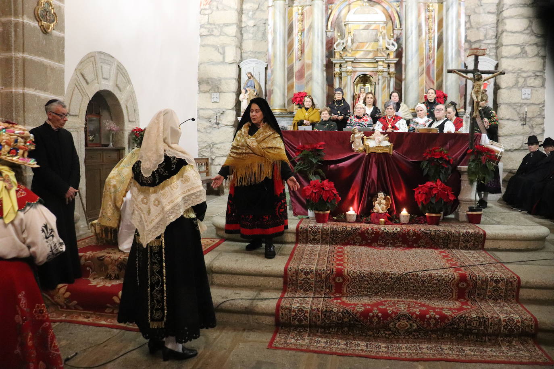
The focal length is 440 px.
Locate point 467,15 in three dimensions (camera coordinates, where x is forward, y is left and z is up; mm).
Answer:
(9000, -3926, 3485)

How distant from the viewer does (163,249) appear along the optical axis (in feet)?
8.81

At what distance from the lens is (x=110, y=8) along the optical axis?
19.3 ft

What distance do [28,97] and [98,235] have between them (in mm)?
1529

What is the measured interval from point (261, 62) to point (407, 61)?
9.86ft

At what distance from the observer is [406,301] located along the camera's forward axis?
11.3ft

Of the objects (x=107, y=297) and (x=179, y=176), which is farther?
(x=107, y=297)

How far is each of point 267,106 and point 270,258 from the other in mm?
1374

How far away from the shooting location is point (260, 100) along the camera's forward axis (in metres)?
3.82

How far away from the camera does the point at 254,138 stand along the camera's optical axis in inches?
154

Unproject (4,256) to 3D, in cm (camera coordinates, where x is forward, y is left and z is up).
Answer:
(190, 119, -31)

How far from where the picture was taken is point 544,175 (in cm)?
724

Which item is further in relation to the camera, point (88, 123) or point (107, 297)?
point (88, 123)

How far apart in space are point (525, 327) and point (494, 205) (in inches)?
178

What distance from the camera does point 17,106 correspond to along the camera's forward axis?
4.26 meters

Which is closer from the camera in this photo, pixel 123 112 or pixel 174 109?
pixel 123 112

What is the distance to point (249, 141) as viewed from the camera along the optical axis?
3.91 metres

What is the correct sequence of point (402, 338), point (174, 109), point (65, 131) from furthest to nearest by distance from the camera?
point (174, 109) → point (65, 131) → point (402, 338)

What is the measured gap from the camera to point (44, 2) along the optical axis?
447cm

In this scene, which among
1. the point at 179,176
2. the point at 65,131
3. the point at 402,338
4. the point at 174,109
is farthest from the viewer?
the point at 174,109

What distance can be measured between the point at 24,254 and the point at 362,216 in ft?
12.3

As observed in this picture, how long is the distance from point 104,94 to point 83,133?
0.97 m

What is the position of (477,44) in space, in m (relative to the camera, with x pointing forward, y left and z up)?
(9.01, -4.14, 2.90)
